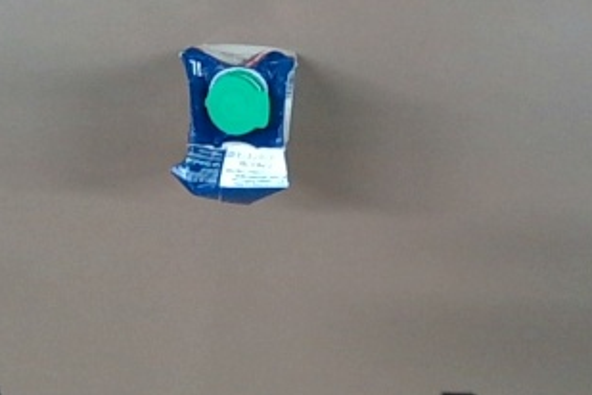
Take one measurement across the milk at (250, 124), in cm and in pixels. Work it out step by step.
Real size ≈ 5.2 cm
Edges: (190, 120), (289, 127)
Apparent size = √((289 − 190)² + (127 − 120)²) = 99 px
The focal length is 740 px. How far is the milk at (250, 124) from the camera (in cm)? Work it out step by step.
Distance = focal length × real size / apparent size = 740 × 5.2 / 99 = 38.9 cm
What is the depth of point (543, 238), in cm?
59.0
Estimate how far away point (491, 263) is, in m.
0.594
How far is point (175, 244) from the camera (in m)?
0.595
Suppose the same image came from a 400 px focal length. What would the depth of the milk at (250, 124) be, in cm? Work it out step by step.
Distance = focal length × real size / apparent size = 400 × 5.2 / 99 = 21.0 cm
